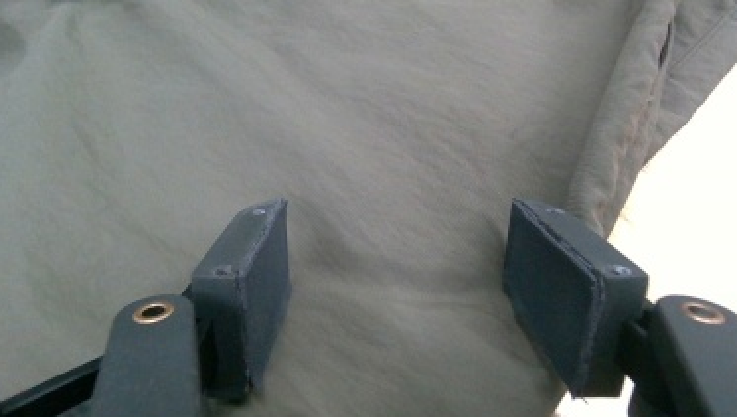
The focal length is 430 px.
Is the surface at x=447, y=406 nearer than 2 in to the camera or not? no
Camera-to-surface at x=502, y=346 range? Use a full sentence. Measured from the camera, the surface at x=502, y=346 is 3.8 in away.
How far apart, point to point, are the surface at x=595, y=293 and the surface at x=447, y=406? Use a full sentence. The straight-line distance between the surface at x=595, y=293 and the surface at x=447, y=406 is 1.6 in.
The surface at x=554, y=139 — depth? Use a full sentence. The surface at x=554, y=139 lies at roughly 5.3 in from the camera.
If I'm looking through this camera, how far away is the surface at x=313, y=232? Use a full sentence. Along the camera's viewing axis, the surface at x=313, y=232 is 4.7 in out.
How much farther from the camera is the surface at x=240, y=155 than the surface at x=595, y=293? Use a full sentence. The surface at x=240, y=155 is farther from the camera than the surface at x=595, y=293 by 3.0 in.
